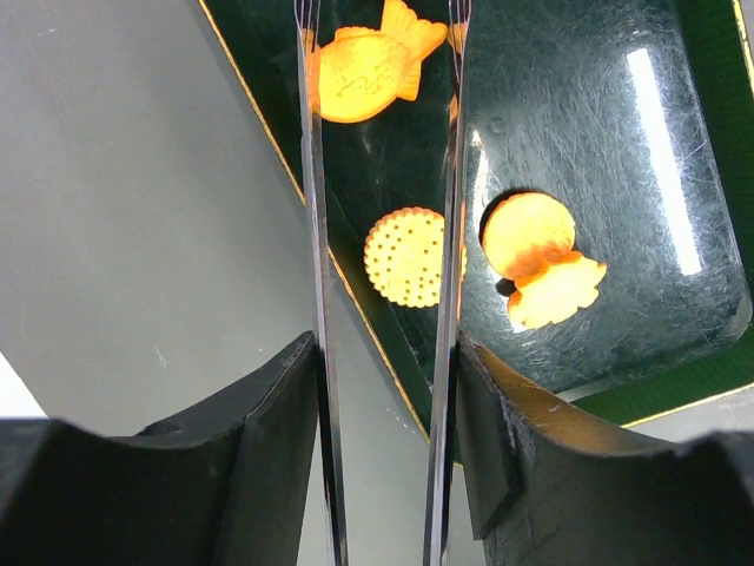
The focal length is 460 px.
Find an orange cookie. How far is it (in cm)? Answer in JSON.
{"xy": [404, 242], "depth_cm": 21.2}
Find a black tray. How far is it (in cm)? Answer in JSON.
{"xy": [603, 103], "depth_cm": 19.7}
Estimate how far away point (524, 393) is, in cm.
9.3
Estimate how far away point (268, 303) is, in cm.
24.4
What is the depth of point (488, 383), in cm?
9.9
